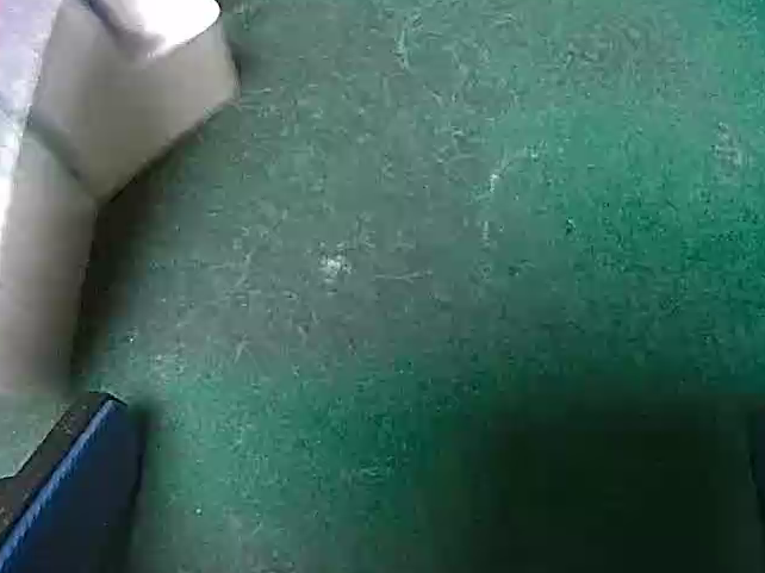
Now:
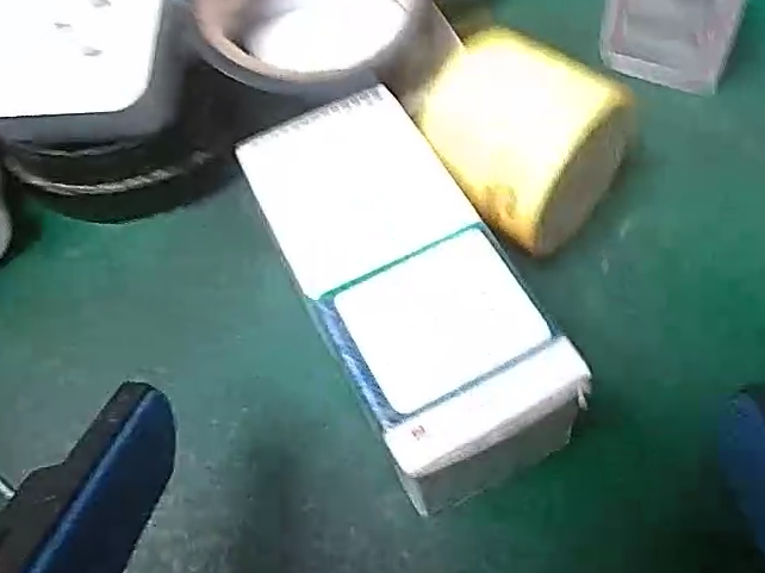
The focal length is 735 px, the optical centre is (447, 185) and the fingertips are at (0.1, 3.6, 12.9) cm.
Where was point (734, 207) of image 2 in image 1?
[609, 121]
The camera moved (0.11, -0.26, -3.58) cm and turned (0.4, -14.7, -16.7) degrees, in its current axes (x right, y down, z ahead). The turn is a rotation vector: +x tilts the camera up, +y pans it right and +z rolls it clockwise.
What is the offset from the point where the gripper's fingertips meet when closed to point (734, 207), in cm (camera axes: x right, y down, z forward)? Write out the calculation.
Same point in image 1: (609, 121)
Lens distortion: too large to triangulate
Depth ≈ 17.2 cm
Right of the camera ≈ 7.1 cm
Down from the camera ≈ 0.6 cm
Offset = (right, down, depth) - fingertips = (7.1, 0.6, 17.2) - (0.1, 3.6, 12.9) = (7.0, -3.0, 4.3) cm
Between the fingers? no
